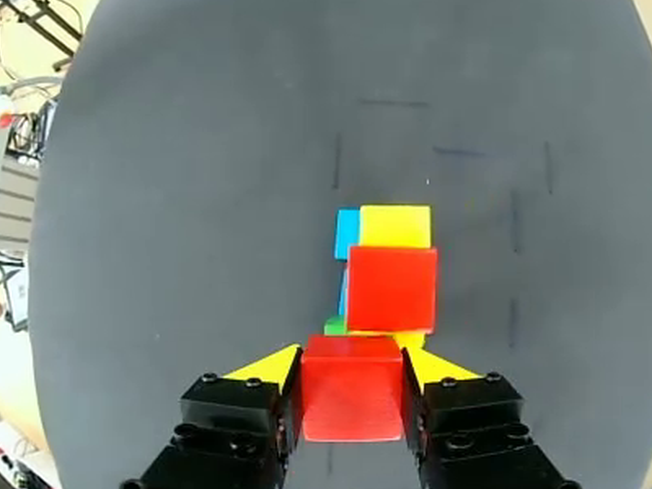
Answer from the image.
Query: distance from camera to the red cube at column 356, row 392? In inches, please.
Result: Roughly 4.2 in
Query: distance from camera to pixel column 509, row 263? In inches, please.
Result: Roughly 8.5 in
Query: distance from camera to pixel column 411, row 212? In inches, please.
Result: Roughly 6.3 in
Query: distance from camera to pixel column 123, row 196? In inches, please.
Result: Roughly 10.2 in
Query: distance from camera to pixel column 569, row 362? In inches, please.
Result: Roughly 8.0 in
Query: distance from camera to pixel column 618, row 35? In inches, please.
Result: Roughly 8.2 in
